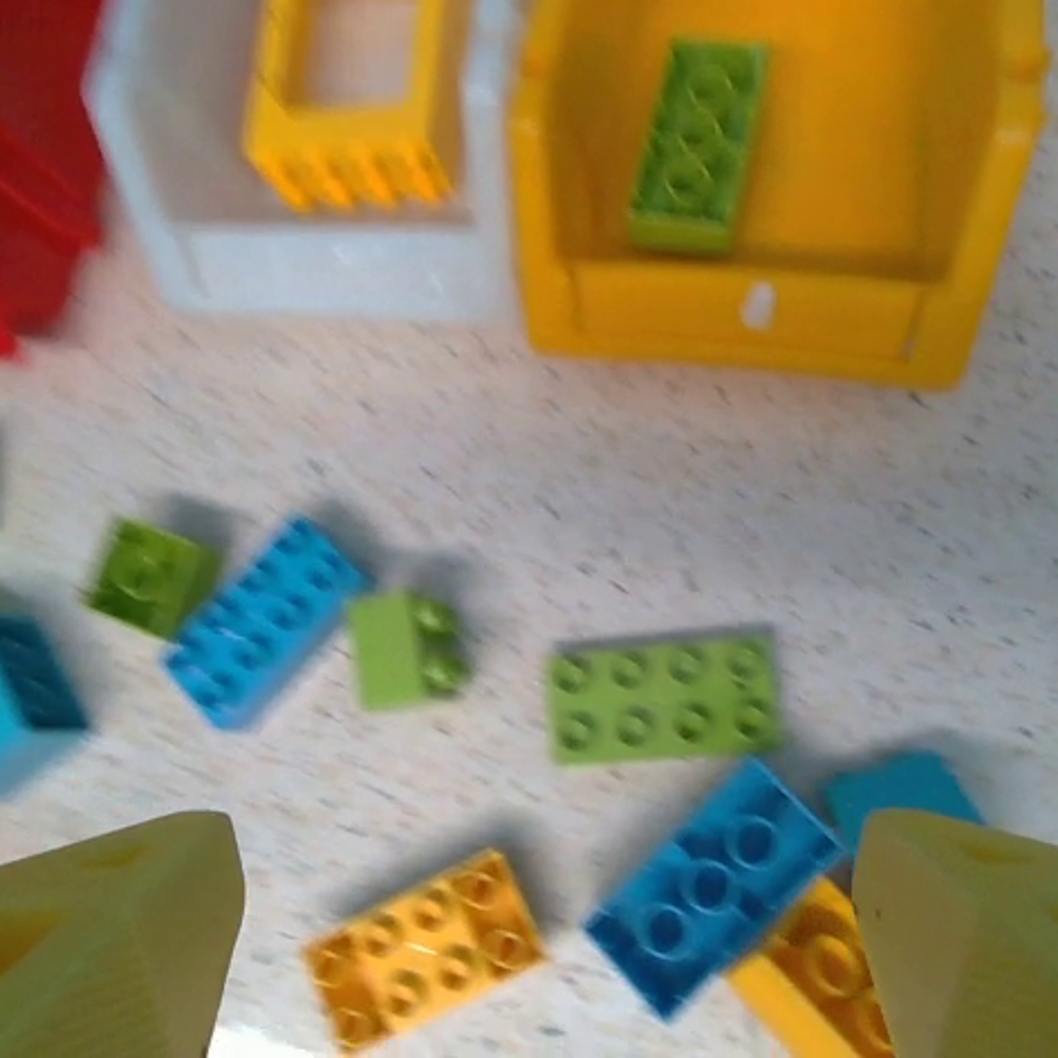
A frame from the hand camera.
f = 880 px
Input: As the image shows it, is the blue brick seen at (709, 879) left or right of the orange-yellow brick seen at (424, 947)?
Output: right
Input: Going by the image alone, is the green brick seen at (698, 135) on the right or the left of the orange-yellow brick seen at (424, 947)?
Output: right
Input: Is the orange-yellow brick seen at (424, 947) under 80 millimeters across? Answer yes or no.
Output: Yes.
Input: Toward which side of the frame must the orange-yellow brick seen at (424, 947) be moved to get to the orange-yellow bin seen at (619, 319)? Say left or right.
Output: right
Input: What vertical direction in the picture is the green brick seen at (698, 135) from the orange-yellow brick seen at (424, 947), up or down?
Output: up
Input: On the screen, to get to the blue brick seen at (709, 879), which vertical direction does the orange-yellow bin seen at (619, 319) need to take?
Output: down
